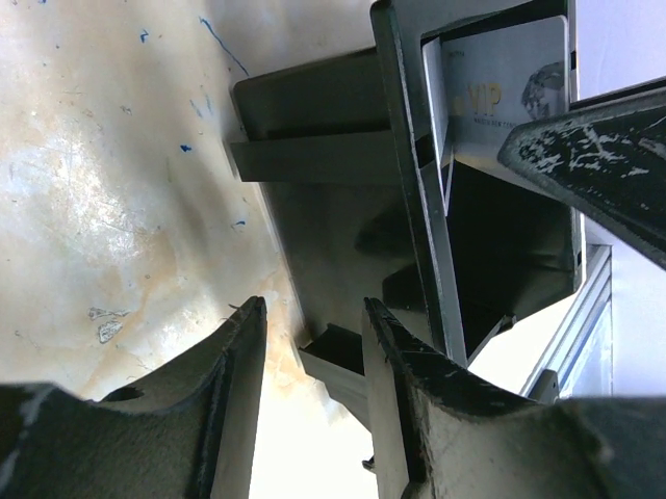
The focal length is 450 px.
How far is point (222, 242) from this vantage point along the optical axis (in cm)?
16.4

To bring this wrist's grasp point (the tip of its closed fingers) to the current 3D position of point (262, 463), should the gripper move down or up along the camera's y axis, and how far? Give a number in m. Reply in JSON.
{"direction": "down", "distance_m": 0.073}

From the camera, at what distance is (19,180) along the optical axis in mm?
115

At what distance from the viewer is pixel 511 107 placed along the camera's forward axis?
194 millimetres

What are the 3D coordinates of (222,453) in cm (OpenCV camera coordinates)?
(-1.9, 3.5, 7.6)

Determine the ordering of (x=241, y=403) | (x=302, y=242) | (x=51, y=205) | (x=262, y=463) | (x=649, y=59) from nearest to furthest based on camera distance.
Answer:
(x=241, y=403) < (x=51, y=205) < (x=302, y=242) < (x=262, y=463) < (x=649, y=59)

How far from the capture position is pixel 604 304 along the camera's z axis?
1.877 ft

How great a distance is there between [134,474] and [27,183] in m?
0.101

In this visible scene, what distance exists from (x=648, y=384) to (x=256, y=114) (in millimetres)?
708

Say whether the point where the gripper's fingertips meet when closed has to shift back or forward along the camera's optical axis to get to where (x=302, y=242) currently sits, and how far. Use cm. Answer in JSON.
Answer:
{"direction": "forward", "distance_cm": 2.1}

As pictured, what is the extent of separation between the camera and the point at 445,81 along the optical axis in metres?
0.209

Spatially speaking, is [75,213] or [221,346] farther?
[75,213]

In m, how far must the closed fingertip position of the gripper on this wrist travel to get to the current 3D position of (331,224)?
0.028

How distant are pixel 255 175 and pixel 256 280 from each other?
44 millimetres

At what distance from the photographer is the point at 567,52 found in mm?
173

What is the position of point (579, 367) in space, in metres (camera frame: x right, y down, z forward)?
(0.278, 0.134, 0.517)

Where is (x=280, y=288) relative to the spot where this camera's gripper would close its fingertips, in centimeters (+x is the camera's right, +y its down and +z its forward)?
(-1.5, -0.3, 3.8)

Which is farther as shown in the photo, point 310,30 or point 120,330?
point 310,30

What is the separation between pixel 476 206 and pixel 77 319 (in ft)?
0.603

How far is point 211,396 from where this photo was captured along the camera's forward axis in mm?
72

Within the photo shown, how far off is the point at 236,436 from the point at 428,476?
0.041 metres

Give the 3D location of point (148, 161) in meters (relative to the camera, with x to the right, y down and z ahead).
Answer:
(-0.059, -0.028, 0.140)

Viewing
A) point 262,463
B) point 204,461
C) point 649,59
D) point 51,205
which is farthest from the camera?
point 649,59

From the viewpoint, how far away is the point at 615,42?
1.486 ft

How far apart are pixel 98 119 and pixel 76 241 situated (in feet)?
0.120

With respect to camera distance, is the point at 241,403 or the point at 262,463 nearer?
the point at 241,403

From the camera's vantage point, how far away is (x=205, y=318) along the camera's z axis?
0.533 feet
